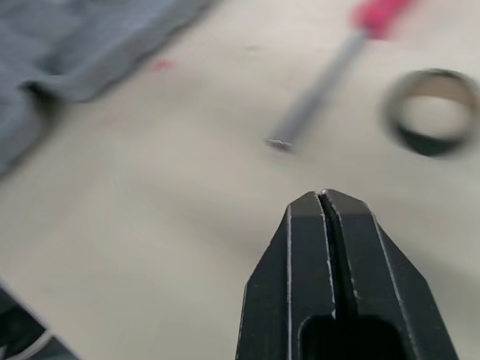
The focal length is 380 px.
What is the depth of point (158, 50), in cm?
22.0
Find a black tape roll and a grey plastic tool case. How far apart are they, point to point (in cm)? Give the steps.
Black tape roll: at (449, 85), depth ≈ 18.9 cm
Grey plastic tool case: at (70, 19), depth ≈ 22.6 cm
Difference in the image plane ≈ 22.0 cm
Depth difference = 22.6 − 18.9 = 3.7 cm
Straight-line distance = √(difference in the image plane² + depth difference²) = √(22.0² + 3.7²) = 22.3 cm
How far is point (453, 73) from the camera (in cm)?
19.3
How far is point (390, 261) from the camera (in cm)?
6.6
